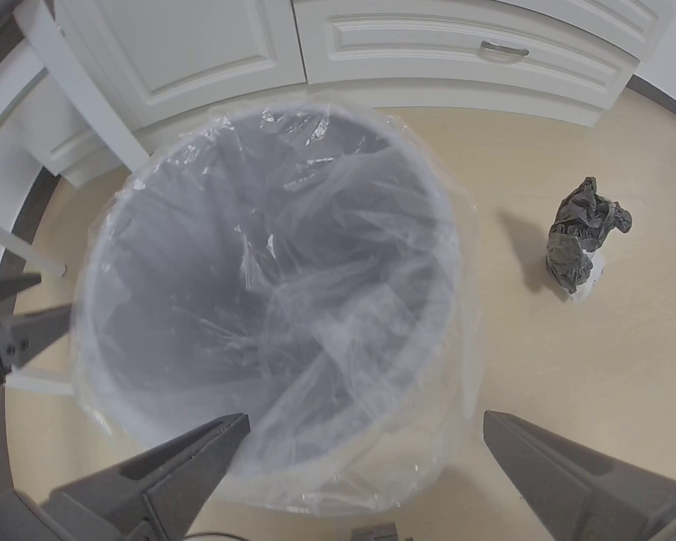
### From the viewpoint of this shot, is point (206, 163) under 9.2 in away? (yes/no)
yes

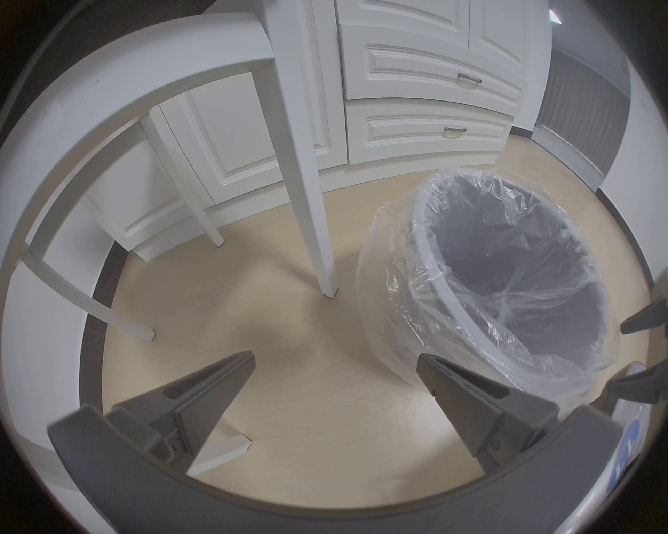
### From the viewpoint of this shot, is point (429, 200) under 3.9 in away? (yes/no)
no

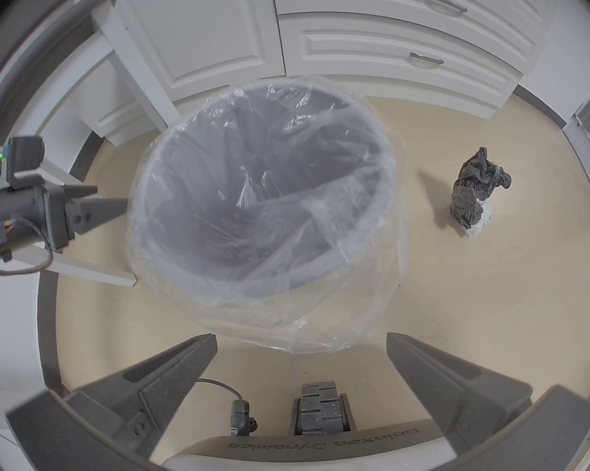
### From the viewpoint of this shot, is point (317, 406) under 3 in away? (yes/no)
no

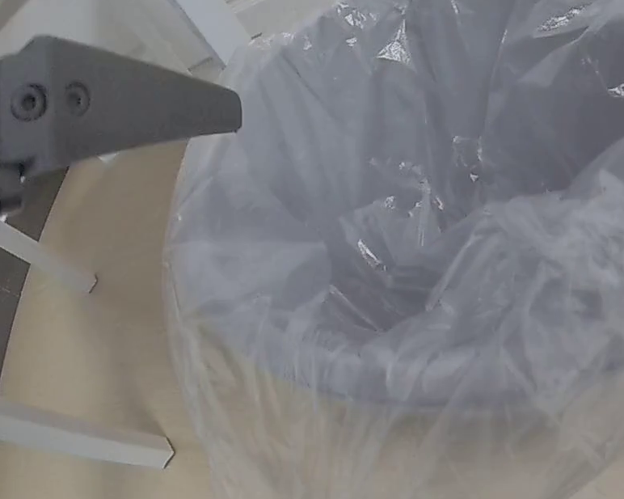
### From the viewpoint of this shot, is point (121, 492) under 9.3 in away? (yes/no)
no

